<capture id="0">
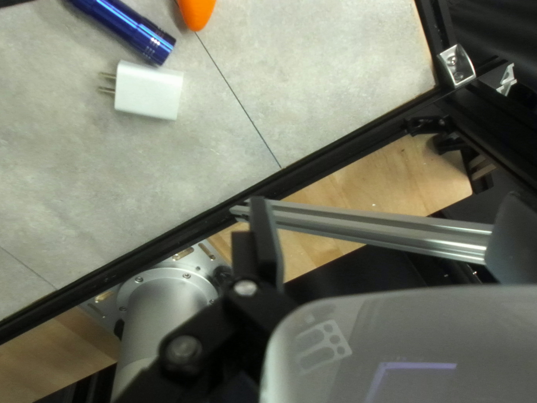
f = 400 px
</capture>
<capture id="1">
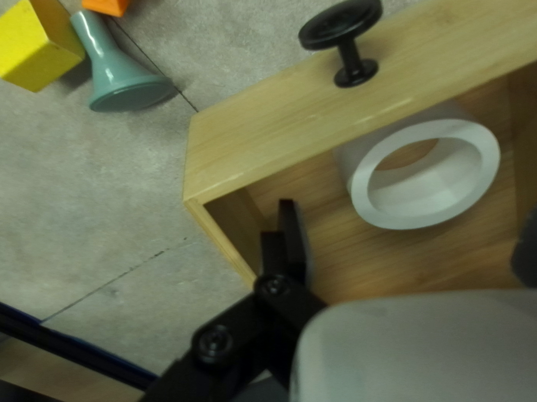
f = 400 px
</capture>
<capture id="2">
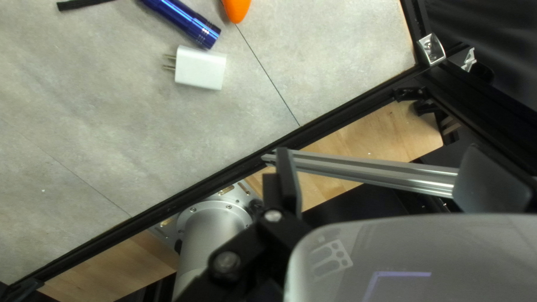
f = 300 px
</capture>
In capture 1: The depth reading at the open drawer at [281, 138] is 5.8 inches.
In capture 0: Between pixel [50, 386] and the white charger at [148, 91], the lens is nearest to the white charger at [148, 91].
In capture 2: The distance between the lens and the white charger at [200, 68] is 12.8 inches.
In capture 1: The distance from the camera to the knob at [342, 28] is 5.3 inches.
